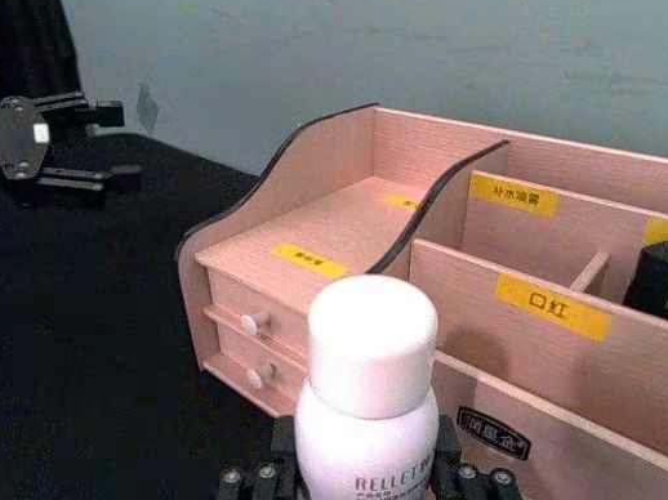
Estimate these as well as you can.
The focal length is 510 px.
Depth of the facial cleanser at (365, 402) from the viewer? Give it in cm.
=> Around 12.0 centimeters.
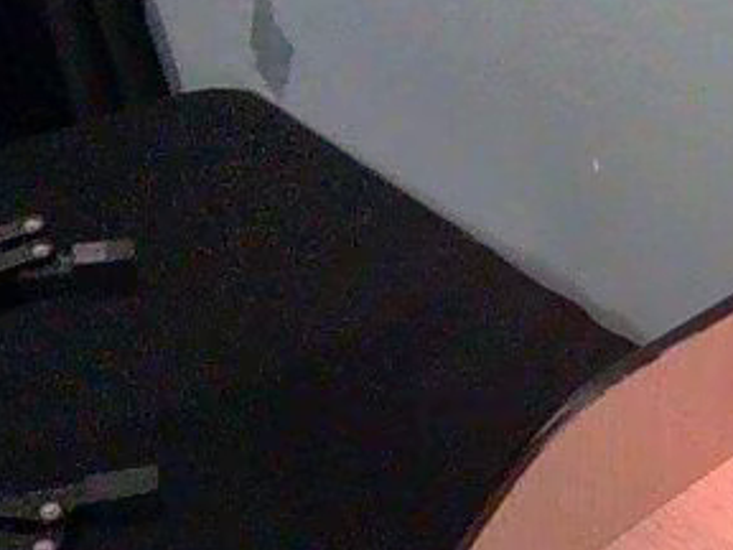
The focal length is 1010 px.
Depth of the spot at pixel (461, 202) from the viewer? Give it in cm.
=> Around 58.0 centimeters.
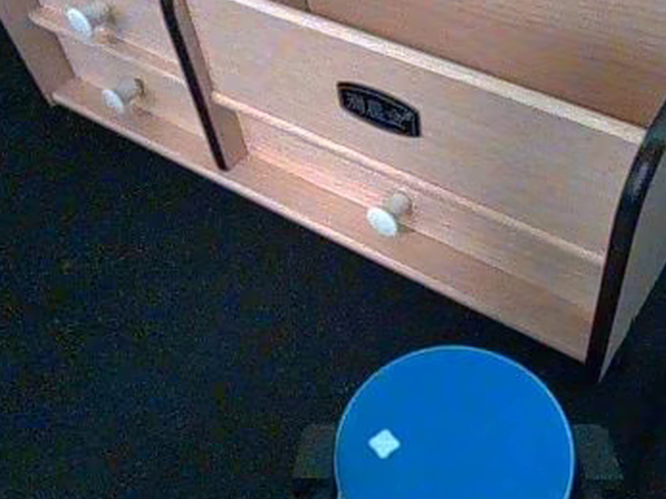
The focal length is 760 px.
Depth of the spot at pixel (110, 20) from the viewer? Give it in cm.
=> Around 30.0 centimeters.
